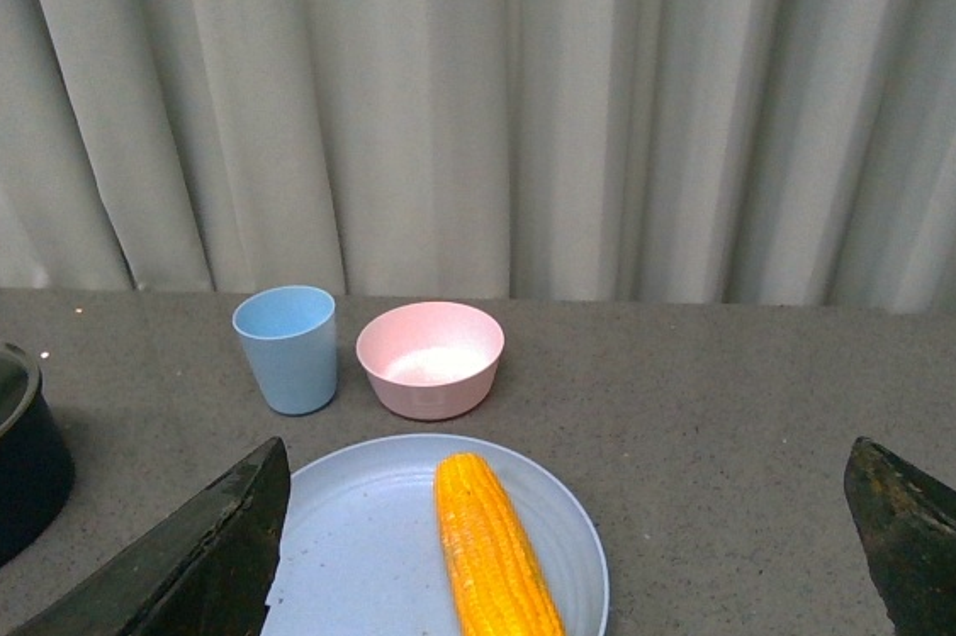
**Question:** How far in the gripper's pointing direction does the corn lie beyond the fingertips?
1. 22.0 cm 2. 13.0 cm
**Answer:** 2. 13.0 cm

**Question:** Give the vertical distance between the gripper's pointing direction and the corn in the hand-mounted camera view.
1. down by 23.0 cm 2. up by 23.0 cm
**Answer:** 1. down by 23.0 cm

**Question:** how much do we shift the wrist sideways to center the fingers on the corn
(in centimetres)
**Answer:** left by 0.3 cm

